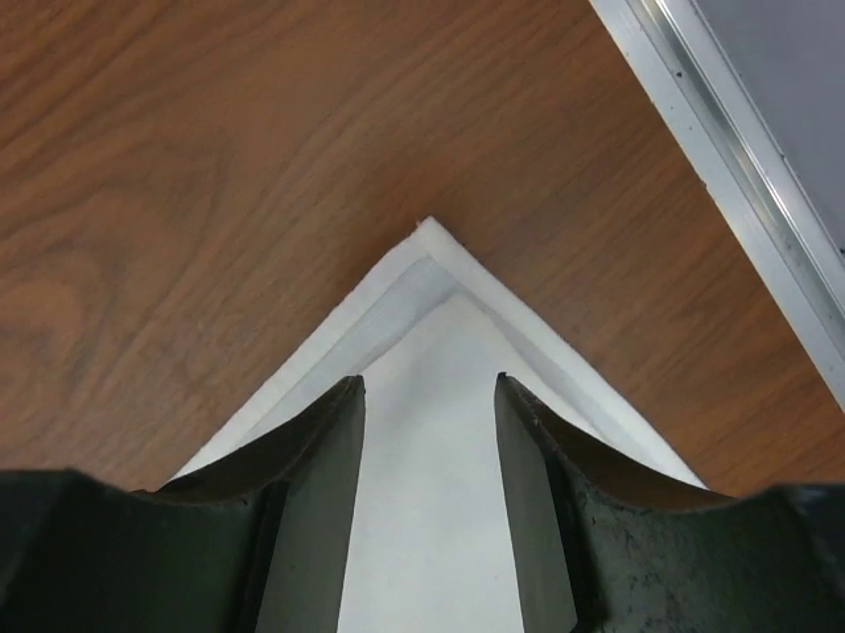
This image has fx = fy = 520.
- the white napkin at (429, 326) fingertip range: 0.048 metres
